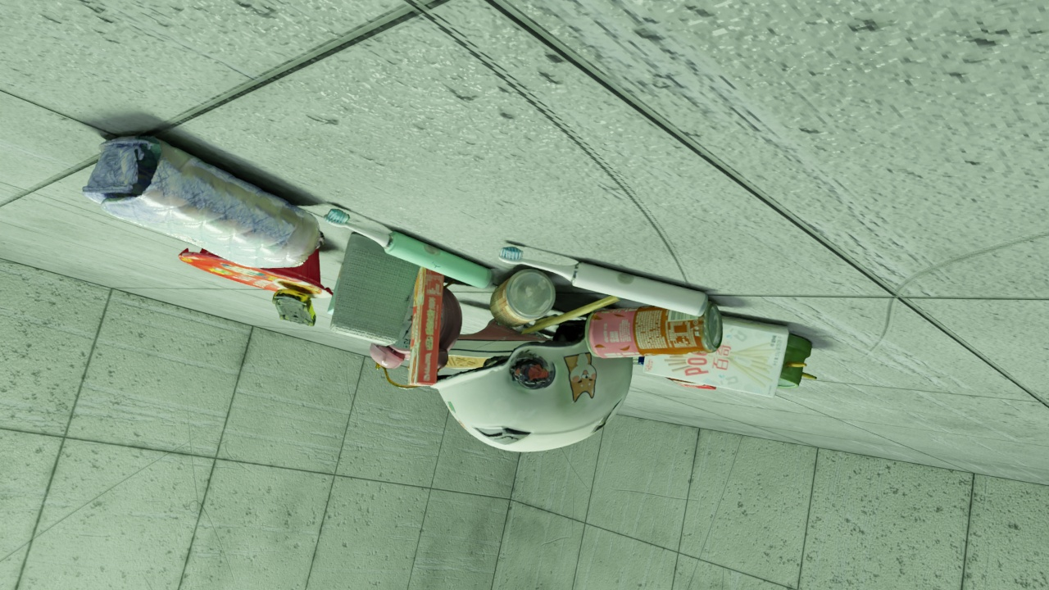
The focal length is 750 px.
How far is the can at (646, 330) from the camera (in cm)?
85.2
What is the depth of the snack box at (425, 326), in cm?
95.3
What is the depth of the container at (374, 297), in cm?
91.0
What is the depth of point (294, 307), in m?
1.00
